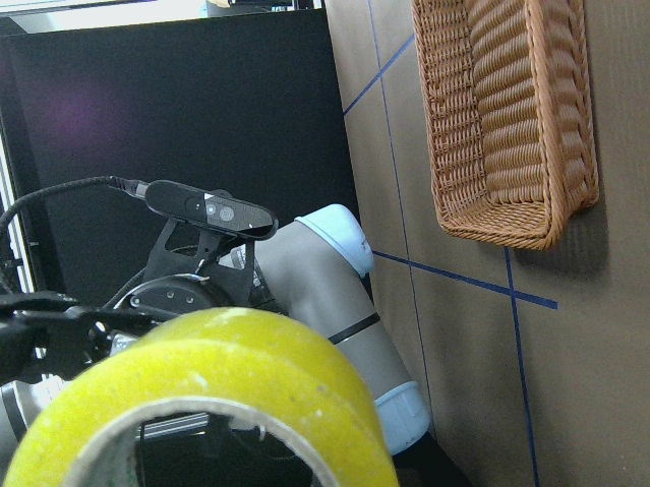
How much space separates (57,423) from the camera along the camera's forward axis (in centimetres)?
10.8

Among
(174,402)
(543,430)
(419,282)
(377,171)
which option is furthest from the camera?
(377,171)

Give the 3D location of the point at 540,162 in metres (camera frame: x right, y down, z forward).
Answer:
(0.220, -0.083, 0.478)

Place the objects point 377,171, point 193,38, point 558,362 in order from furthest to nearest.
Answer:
point 193,38 > point 377,171 > point 558,362

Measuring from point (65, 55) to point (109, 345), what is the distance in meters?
1.283

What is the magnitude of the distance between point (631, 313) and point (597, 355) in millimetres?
72

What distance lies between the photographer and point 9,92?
4.097 feet

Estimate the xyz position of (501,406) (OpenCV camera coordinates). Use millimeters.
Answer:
(260, 239, 690)

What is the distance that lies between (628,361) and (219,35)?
1.278m

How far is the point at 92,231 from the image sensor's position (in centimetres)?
130.3

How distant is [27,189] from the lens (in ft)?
4.170

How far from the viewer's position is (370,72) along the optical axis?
103.4cm

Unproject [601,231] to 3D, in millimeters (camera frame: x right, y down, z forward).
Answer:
(251, -11, 426)

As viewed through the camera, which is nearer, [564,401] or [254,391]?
[254,391]

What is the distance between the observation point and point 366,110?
43.85 inches

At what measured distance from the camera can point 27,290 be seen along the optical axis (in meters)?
1.242

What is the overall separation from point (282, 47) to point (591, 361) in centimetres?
118.8

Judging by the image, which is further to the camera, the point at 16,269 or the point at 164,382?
the point at 16,269

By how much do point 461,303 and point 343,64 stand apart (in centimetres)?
77.6

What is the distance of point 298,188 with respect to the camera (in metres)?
1.394

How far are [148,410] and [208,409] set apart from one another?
0.042 feet

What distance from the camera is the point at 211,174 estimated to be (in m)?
1.351

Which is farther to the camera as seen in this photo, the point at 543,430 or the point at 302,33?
the point at 302,33
